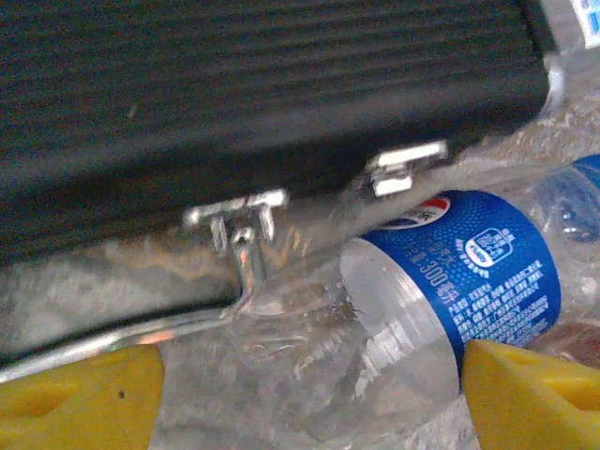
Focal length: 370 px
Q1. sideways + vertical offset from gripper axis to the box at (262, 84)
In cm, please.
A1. Left 1.1 centimeters, up 6.4 centimeters.

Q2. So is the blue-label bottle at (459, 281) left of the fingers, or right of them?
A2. Right.

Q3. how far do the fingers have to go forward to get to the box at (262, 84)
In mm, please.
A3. 23 millimeters.

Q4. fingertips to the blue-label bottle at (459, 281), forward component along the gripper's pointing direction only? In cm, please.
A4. 1.0 centimeters.

